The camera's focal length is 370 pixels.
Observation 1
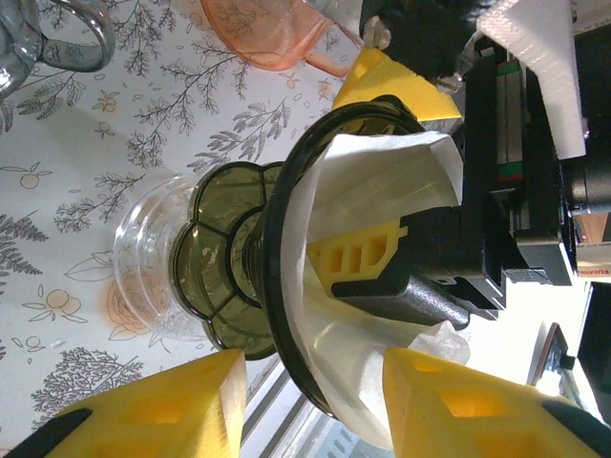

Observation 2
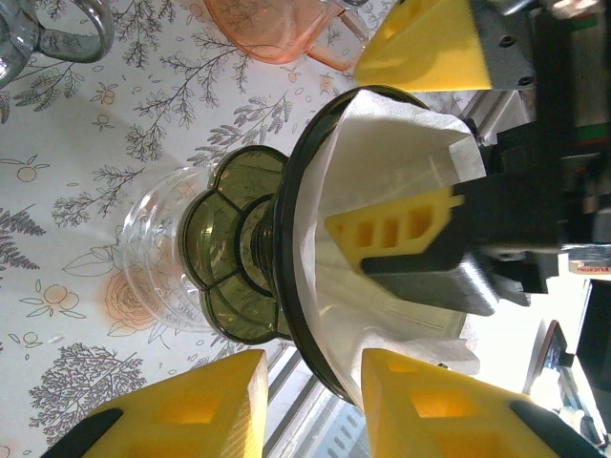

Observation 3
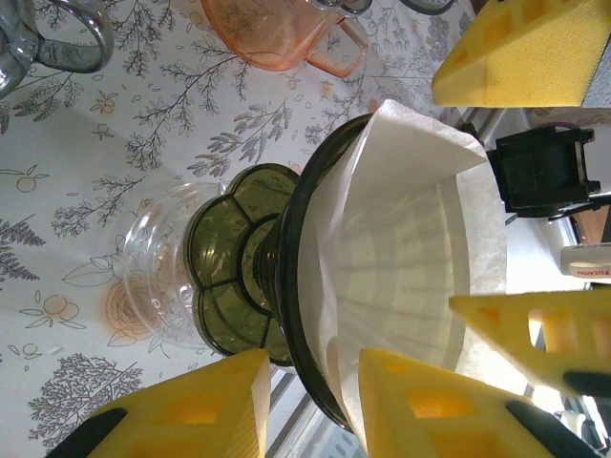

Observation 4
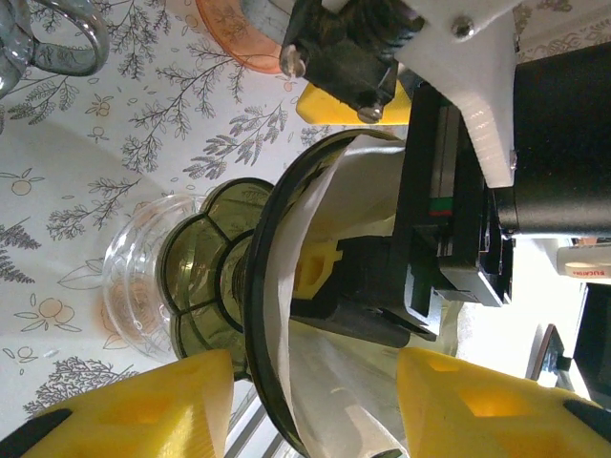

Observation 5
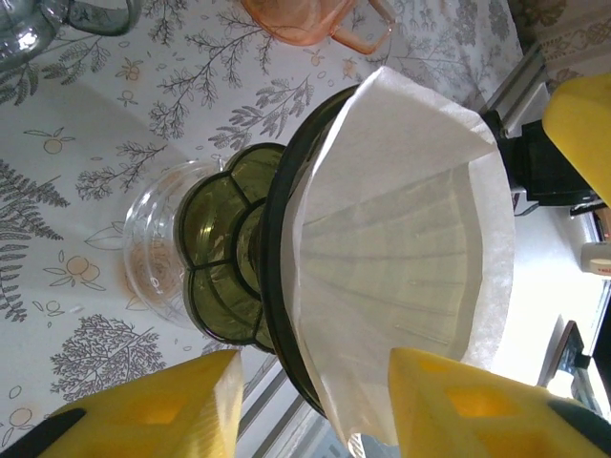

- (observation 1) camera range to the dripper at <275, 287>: 9.0 centimeters.
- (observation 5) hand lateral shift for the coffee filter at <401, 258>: 3.5 centimeters to the right.
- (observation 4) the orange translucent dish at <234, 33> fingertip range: 27.2 centimeters.
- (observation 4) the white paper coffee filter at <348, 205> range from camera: 13.0 centimeters.
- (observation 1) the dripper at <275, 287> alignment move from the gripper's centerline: 1.0 centimeters to the left / 2.0 centimeters up.
